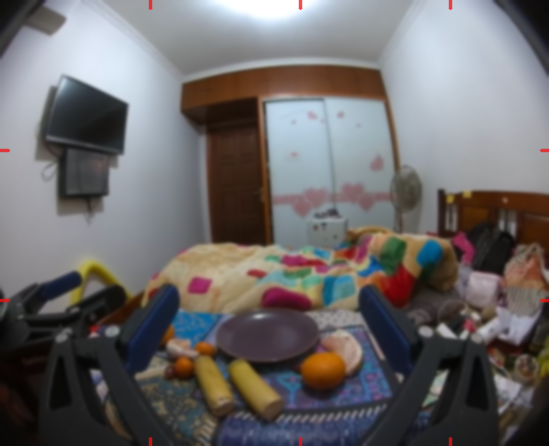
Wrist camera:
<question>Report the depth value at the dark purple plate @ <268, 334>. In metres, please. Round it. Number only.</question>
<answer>0.4</answer>
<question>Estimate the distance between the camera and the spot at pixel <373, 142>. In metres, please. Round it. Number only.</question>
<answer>2.0</answer>
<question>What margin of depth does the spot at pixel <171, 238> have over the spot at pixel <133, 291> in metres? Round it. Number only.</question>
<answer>0.7</answer>
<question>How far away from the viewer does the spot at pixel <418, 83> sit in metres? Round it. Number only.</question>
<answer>1.2</answer>
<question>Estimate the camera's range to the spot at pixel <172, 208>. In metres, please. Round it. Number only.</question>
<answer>2.2</answer>
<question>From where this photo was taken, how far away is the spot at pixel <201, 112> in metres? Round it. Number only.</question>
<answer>2.4</answer>
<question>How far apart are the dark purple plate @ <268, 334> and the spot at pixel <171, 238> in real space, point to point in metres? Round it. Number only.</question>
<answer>2.1</answer>
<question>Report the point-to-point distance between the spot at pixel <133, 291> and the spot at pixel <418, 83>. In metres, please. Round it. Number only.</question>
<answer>3.1</answer>
